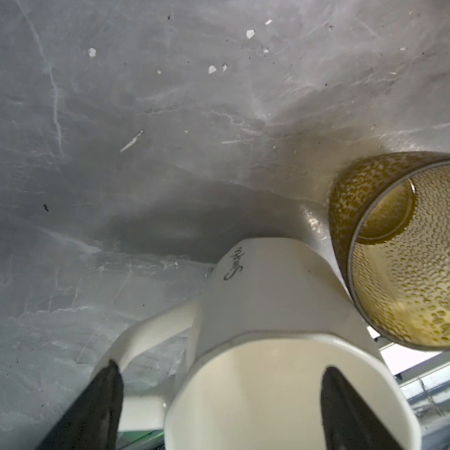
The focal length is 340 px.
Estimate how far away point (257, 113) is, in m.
0.20
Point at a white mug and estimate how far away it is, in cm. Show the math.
Location: (276, 324)
Edge pixels: (165, 440), (368, 332)
Span in pixels = √((368 - 165)² + (440 - 332)²) = 230 px
Physical span ≈ 7.6 cm
Depth = focal length × physical span / span in pixels = 340 × 7.6 / 230 = 11.2 cm
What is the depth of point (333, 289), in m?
0.14
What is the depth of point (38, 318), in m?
0.24
